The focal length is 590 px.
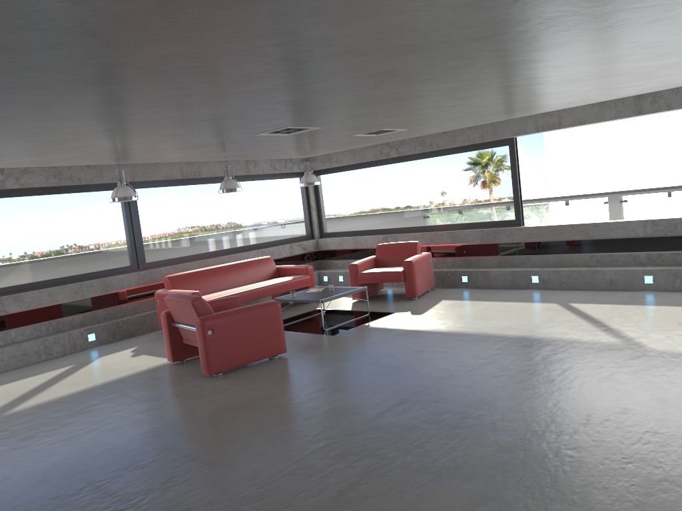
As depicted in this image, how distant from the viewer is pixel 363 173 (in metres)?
12.1

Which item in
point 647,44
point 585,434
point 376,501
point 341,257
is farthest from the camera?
point 341,257

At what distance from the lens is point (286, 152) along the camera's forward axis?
9.80m

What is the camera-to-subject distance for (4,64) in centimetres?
300

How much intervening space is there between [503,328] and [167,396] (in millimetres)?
3931

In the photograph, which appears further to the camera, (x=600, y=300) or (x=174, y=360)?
(x=600, y=300)

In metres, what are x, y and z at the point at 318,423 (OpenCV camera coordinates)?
(-0.18, 1.35, 4.75)

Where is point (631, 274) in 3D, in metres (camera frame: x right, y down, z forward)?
(4.16, 0.27, 8.44)

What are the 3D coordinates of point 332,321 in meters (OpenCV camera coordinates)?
(-0.13, 0.97, 8.76)

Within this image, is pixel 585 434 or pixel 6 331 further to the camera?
pixel 6 331

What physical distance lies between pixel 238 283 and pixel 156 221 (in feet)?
5.85

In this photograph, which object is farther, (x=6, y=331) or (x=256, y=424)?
(x=6, y=331)

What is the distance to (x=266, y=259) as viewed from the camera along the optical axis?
35.6 ft

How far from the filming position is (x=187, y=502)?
145 inches

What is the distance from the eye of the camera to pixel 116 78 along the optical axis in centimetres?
357

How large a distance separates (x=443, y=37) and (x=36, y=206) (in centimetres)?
737

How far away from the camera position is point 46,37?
2.67 metres

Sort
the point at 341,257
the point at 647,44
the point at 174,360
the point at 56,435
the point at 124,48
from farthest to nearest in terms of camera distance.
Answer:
the point at 341,257 > the point at 174,360 > the point at 56,435 > the point at 647,44 > the point at 124,48

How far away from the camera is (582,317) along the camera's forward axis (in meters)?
7.20

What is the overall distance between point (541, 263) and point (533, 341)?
3606 millimetres

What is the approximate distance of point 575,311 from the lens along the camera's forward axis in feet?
24.9

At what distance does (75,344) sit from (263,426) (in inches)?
198

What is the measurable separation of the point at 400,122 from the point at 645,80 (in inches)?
109
